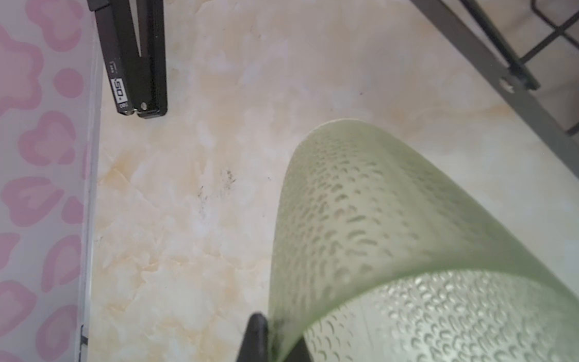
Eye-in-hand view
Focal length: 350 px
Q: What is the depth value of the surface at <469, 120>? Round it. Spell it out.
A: Twenty-one centimetres
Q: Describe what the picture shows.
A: A pale green curved item with a perforated texture is close to the camera above a marbled surface, with a black stapler, a pink heart-patterned item and a dark metal frame around it.
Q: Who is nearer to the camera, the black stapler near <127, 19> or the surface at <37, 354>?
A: The black stapler near <127, 19>
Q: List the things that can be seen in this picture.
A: Stapler, pale green perforated item, heart-patterned item, dark metal frame
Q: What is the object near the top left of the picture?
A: A black stapler
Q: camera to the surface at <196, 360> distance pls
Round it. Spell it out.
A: Thirty-one centimetres
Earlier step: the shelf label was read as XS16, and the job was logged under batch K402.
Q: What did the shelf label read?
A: XS16
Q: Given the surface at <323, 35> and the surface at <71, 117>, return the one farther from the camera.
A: The surface at <71, 117>
